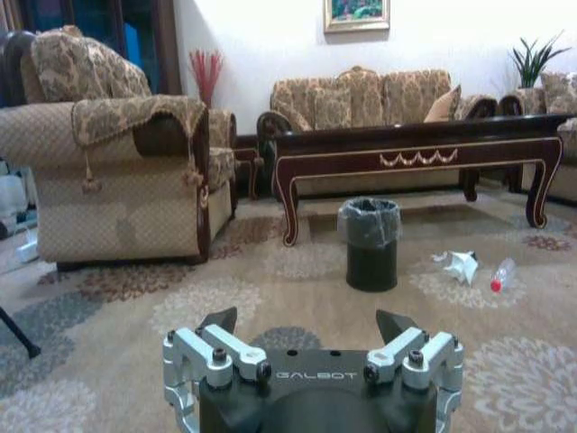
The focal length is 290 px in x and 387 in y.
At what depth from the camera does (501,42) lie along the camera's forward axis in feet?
11.246

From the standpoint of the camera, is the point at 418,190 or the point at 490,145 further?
the point at 418,190

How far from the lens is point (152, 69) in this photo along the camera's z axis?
322.1 cm

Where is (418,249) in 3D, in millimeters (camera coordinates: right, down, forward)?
(676, 128, 1564)

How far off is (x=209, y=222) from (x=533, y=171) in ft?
8.028

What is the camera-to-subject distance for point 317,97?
3148 millimetres

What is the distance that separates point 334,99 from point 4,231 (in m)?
3.011

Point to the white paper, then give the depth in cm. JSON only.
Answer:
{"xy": [461, 265], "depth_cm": 121.1}

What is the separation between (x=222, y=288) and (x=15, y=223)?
2.357m

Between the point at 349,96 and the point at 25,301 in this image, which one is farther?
the point at 349,96

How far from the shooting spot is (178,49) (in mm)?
3459

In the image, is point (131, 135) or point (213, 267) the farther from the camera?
point (213, 267)

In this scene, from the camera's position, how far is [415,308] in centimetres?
107.8

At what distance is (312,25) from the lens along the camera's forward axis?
134.80 inches

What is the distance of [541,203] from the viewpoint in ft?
5.569

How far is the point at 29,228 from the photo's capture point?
8.159 ft

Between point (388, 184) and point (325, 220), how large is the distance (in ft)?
3.039

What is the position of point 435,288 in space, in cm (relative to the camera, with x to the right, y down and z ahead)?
(58.3, 21.8, 119.4)
